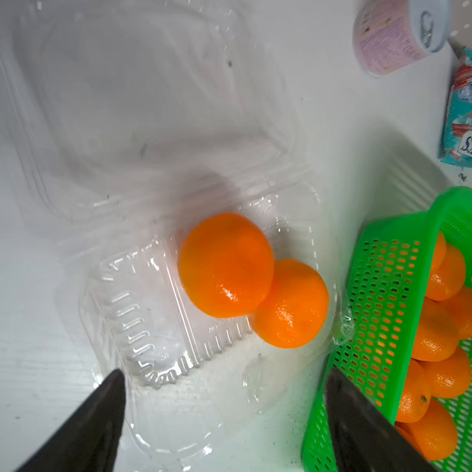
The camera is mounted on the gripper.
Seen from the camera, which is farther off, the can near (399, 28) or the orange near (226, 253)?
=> The can is the farther one.
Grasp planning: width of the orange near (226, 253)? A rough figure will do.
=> Probably around 3 inches.
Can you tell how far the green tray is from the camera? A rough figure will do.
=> 11 inches or so.
